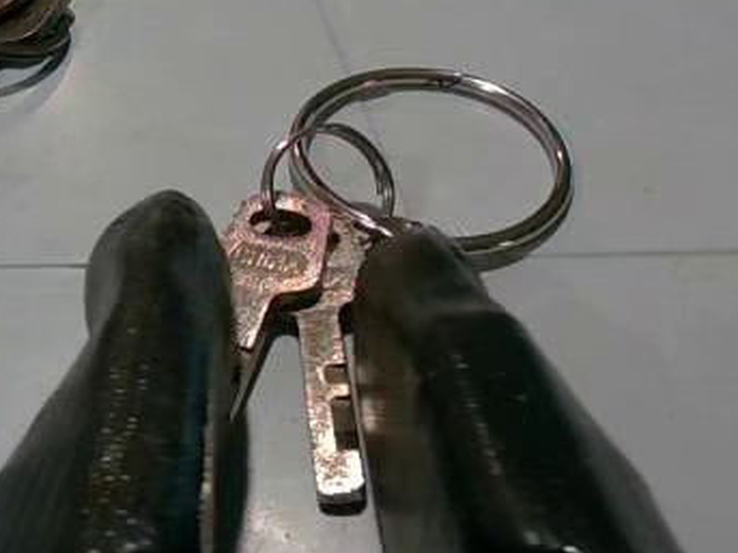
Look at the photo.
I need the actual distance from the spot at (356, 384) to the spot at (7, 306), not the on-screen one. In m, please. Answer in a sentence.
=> From the spot at (356, 384) to the spot at (7, 306) it is 0.047 m.
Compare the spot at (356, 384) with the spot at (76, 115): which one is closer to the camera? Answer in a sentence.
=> Out of the spot at (356, 384) and the spot at (76, 115), closest to the camera is the spot at (356, 384).
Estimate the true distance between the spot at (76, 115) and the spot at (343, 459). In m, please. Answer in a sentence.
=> The spot at (343, 459) lies at a distance from the spot at (76, 115) of about 0.074 m.
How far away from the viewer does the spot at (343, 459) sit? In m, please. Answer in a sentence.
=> Measured from the camera, the spot at (343, 459) is 0.102 m away.
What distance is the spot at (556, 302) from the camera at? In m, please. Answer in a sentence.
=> The distance from the camera to the spot at (556, 302) is 0.121 m.
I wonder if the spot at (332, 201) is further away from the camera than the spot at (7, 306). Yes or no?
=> yes
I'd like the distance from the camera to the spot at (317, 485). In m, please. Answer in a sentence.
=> From the viewpoint of this photo, the spot at (317, 485) is 0.099 m away.
